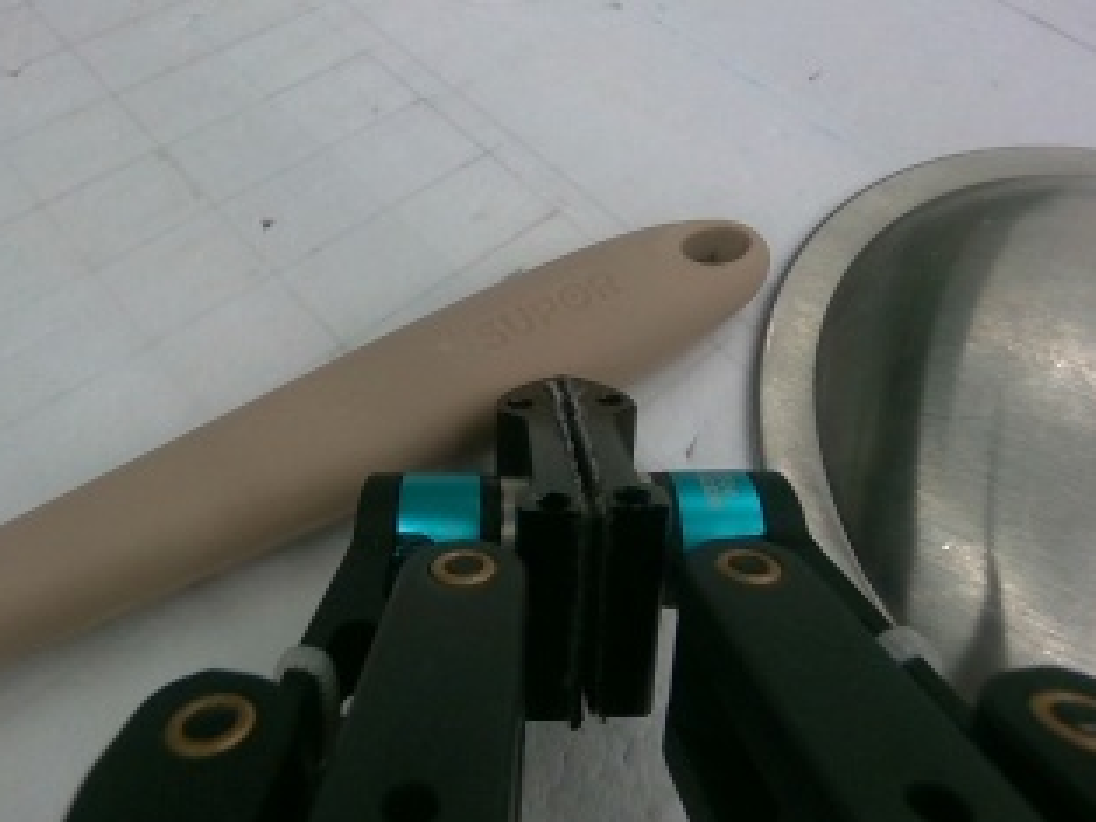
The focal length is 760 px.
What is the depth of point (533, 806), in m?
0.090
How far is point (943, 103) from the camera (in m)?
0.158
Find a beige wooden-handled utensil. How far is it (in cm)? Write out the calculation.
Position in the image: (253, 480)
Opposite edges: (208, 423), (266, 546)
Span in pixels = √((266 - 208)² + (546 - 423)²) = 136 px
Physical span ≈ 1.6 cm
Depth = focal length · physical span / span in pixels = 760 · 1.6 / 136 = 8.9 cm
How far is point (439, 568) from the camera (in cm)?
6.6
